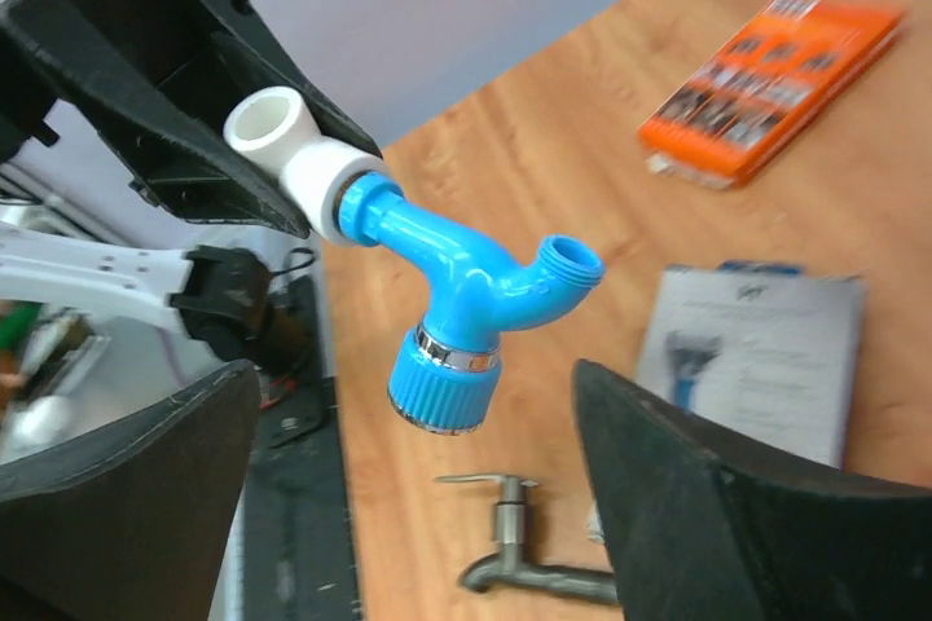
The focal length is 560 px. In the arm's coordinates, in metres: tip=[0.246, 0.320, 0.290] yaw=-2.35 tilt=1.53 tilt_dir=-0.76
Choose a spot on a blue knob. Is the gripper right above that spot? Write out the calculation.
Blue knob: pixel (445, 378)
Where the gripper would land: (602, 575)
Gap right in the image ≈ 0.001 m
Gap up in the image ≈ 0.015 m
Image right, in the arm's axes = (cos(yaw), sin(yaw)) = (cos(-2.35), sin(-2.35)) = (-0.703, -0.711)
Image up, in the arm's axes = (-sin(yaw), cos(yaw)) = (0.711, -0.703)
Move = gap right × image right + gap up × image up = 0.001 × (-0.703, -0.711) + 0.015 × (0.711, -0.703) = (0.010, -0.011) m
Goal = tip + move = (0.246, 0.320) + (0.010, -0.011) = (0.256, 0.309) m
Distance to move = √(0.010² + (-0.011)²) = 0.015 m
Lined up (within 0.02 m)? 0.015 < 0.02, so yes
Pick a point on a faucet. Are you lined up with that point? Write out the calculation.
Faucet: pixel (495, 296)
Where the gripper would land: (602, 575)
Gap right in the image ≈ 0.024 m (as if seen from straight overhead; perspective puts the point's pixel left of the landing spot)
Gap up in the image ≈ 0.030 m
Image right, in the arm's axes = (cos(yaw), sin(yaw)) = (cos(-2.35), sin(-2.35)) = (-0.703, -0.711)
Image up, in the arm's axes = (-sin(yaw), cos(yaw)) = (0.711, -0.703)
Move = gap right × image right + gap up × image up = 0.024 × (-0.703, -0.711) + 0.030 × (0.711, -0.703) = (0.004, -0.038) m
Goal = tip + move = (0.246, 0.320) + (0.004, -0.038) = (0.250, 0.282) m
Distance to move = √(0.004² + (-0.038)²) = 0.038 m
Lined up (within 0.02 m)? 0.038 ≥ 0.02, so no
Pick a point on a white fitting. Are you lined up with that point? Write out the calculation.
White fitting: pixel (269, 128)
Where the gripper would land: (602, 575)
Gap right in the image ≈ -0.047 m
Gap up in the image ≈ 0.110 m
Image right, in the arm's axes = (cos(yaw), sin(yaw)) = (cos(-2.35), sin(-2.35)) = (-0.703, -0.711)
Image up, in the arm's axes = (-sin(yaw), cos(yaw)) = (0.711, -0.703)
Move = gap right × image right + gap up × image up = -0.047 × (-0.703, -0.711) + 0.110 × (0.711, -0.703) = (0.111, -0.044) m
Goal = tip + move = (0.246, 0.320) + (0.111, -0.044) = (0.357, 0.276) m
Distance to move = √(0.111² + (-0.044)²) = 0.119 m
Lined up (within 0.02 m)? 0.119 ≥ 0.02, so no
